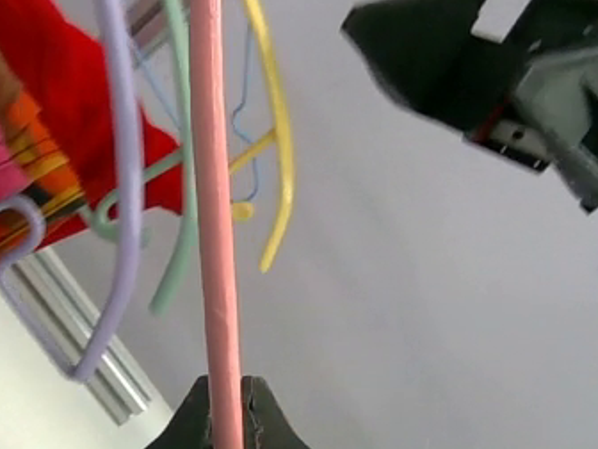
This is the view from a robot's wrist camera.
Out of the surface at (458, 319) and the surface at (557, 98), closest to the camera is the surface at (557, 98).
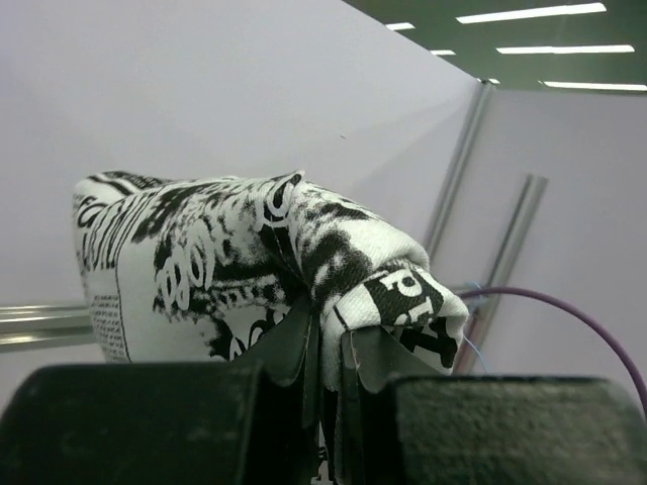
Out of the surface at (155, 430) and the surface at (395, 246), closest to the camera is the surface at (155, 430).
